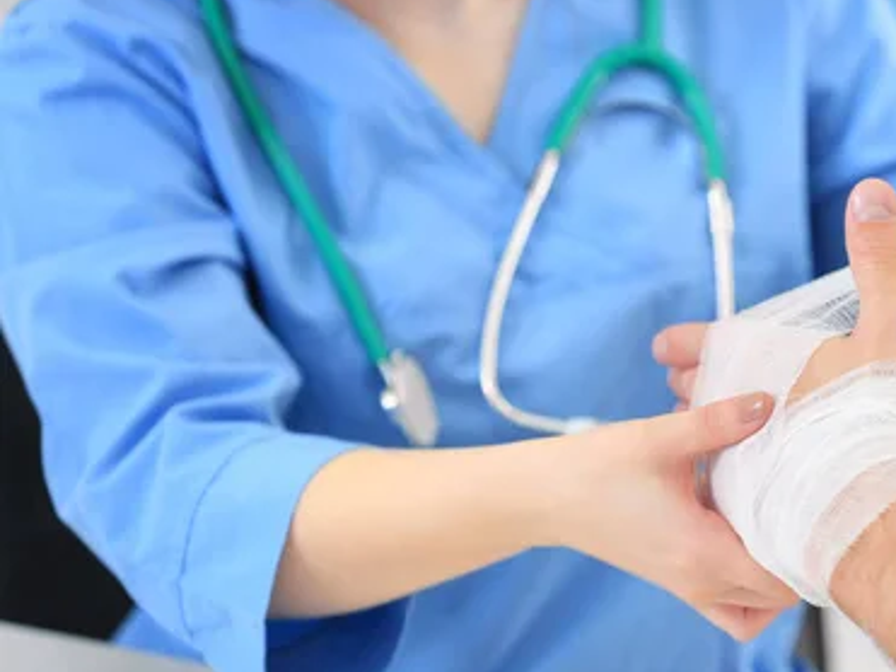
[INFO] foreground pick, the green stethoscope tubing at (286, 163) vs the wrinkled gauze wrap at (873, 402): The wrinkled gauze wrap
[INFO] range the wrinkled gauze wrap at (873, 402) to the green stethoscope tubing at (286, 163): 0.44 m
